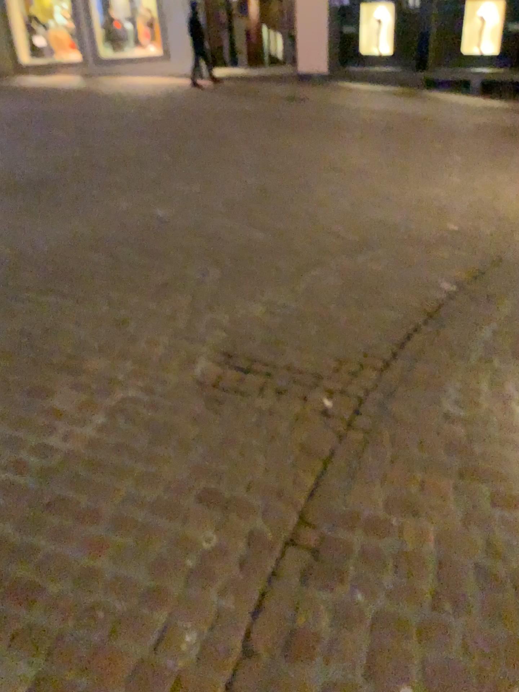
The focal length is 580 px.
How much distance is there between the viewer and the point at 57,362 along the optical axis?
251 centimetres

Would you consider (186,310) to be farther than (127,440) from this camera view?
Yes

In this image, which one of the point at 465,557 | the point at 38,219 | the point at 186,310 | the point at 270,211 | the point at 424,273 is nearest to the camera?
the point at 465,557

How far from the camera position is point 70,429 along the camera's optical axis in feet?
6.78

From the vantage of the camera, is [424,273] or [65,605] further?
[424,273]

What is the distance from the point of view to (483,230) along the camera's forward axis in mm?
4691

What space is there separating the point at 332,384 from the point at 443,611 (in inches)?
45.2

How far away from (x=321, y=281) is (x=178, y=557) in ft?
7.42

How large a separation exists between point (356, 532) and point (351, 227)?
328 cm

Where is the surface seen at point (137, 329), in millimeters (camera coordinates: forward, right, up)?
(2822, -587, 42)

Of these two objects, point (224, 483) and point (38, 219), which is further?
point (38, 219)

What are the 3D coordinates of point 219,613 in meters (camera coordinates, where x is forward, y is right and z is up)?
(1.41, -0.10, -0.67)

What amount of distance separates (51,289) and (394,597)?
2548 millimetres

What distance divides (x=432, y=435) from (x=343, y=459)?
36 centimetres

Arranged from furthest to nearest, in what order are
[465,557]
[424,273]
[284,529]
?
[424,273] → [284,529] → [465,557]

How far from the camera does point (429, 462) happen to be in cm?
193

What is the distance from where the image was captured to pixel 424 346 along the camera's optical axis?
9.11 feet

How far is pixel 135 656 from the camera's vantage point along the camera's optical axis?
1297mm

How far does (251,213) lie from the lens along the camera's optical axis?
188 inches

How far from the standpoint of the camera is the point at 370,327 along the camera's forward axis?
9.74 ft

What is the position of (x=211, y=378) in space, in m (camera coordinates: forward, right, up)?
(2.44, -0.20, -0.17)

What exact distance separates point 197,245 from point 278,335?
1.44m

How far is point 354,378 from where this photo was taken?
97.9 inches
